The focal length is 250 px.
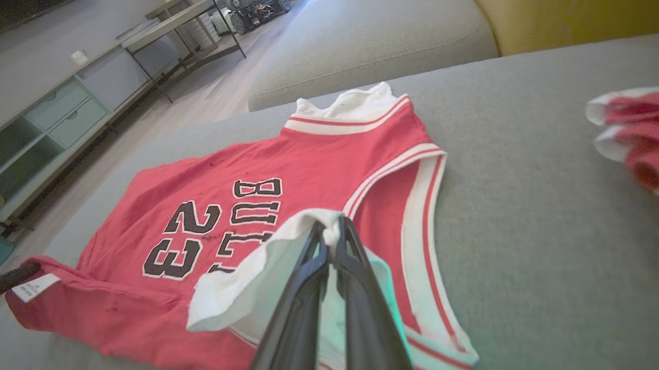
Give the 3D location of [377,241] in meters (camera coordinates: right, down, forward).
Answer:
(0.034, 0.026, 0.181)

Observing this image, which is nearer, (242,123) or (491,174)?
(491,174)

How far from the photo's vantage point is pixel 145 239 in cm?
29.0

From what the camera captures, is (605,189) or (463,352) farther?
(605,189)

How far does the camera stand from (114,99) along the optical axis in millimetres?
1907

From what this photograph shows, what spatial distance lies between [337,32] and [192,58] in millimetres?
2714

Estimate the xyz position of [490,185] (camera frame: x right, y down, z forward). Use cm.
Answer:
(11.7, -1.5, 18.4)

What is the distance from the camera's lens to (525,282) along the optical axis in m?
0.142

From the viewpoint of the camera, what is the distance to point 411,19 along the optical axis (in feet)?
1.678

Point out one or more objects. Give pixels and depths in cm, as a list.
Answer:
- yellow cushion (566, 21): 34.7 cm
- low cabinet (57, 118): 159.2 cm

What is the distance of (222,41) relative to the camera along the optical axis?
9.678 feet

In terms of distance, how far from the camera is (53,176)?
1.579 m

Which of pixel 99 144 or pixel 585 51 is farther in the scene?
pixel 99 144

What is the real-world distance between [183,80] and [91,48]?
69.2 cm

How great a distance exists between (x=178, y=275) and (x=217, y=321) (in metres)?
0.139

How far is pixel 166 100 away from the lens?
212.0 cm

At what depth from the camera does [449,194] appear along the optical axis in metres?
0.190

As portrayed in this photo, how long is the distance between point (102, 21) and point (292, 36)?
2.495m
